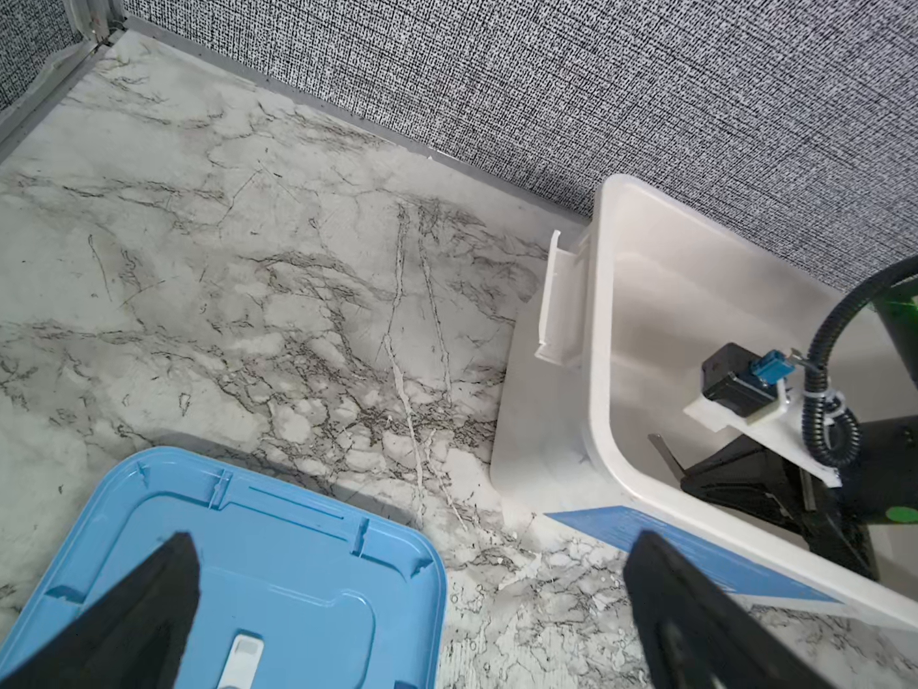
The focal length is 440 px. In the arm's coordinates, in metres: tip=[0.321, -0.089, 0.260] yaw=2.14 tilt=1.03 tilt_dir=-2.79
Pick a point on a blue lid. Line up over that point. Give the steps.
Blue lid: pixel (321, 579)
Spot straight below the gripper: (285, 575)
Gap right in the image ≈ 0.024 m
Gap up in the image ≈ -0.003 m
Image right, in the arm's axes = (cos(yaw), sin(yaw)) = (cos(2.14), sin(2.14)) = (-0.539, 0.842)
Image up, in the arm's axes = (-sin(yaw), cos(yaw)) = (-0.842, -0.539)
Move = gap right · image right + gap up · image up = 0.024 · (-0.539, 0.842) + (-0.003) · (-0.842, -0.539) = (-0.010, 0.022) m
New position = tip + move = (0.321, -0.089) + (-0.010, 0.022) = (0.311, -0.067) m
Distance to move = √((-0.010)² + 0.022²) = 0.024 m
Already lined up (within 0.02 m)? 0.024 ≥ 0.02, so no
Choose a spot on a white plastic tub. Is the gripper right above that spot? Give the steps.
White plastic tub: pixel (664, 288)
Spot straight below the gripper: (285, 575)
Gap right in the image ≈ 0.309 m
Gap up in the image ≈ 0.216 m
Image right, in the arm's axes = (cos(yaw), sin(yaw)) = (cos(2.14), sin(2.14)) = (-0.539, 0.842)
Image up, in the arm's axes = (-sin(yaw), cos(yaw)) = (-0.842, -0.539)
Move = gap right · image right + gap up · image up = 0.309 · (-0.539, 0.842) + 0.216 · (-0.842, -0.539) = (-0.348, 0.144) m
New position = tip + move = (0.321, -0.089) + (-0.348, 0.144) = (-0.027, 0.055) m
Distance to move = √((-0.348)² + 0.144²) = 0.377 m
Lined up (within 0.02 m)? 0.377 ≥ 0.02, so no
